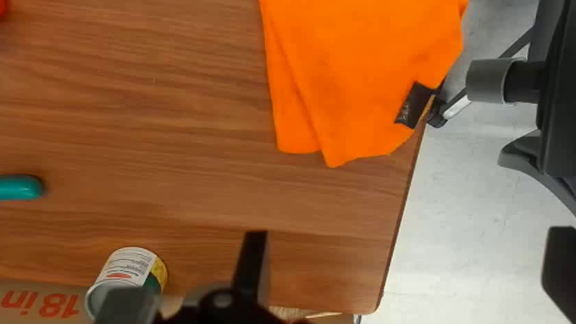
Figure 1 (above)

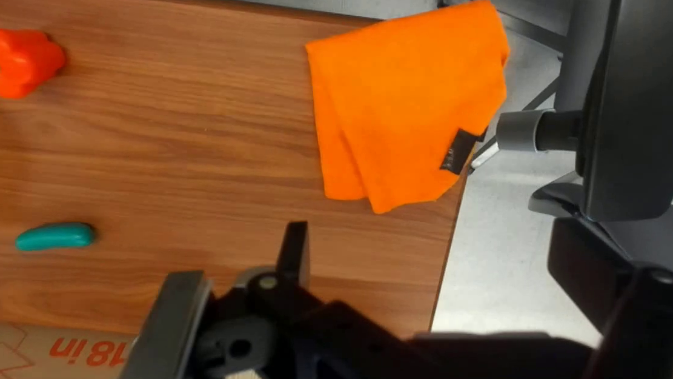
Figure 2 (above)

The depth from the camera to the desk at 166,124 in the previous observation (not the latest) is 468 millimeters.
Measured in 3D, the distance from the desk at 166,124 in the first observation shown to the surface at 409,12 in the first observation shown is 231 millimeters.
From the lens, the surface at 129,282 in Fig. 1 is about 480 millimeters away.
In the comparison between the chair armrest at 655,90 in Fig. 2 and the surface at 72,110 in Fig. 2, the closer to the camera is the chair armrest at 655,90 in Fig. 2.
